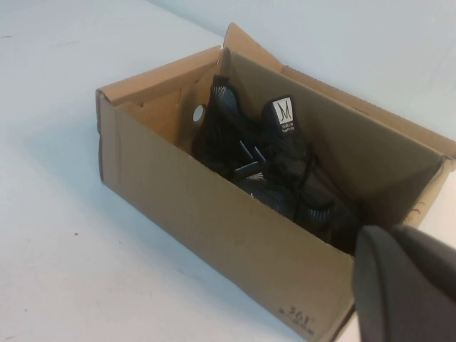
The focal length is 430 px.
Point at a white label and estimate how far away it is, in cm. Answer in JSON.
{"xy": [282, 106], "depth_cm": 49.6}
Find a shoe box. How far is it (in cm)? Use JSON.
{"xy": [392, 164], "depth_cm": 50.0}
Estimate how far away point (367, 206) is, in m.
0.543
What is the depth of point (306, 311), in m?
0.376
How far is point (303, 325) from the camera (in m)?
0.390
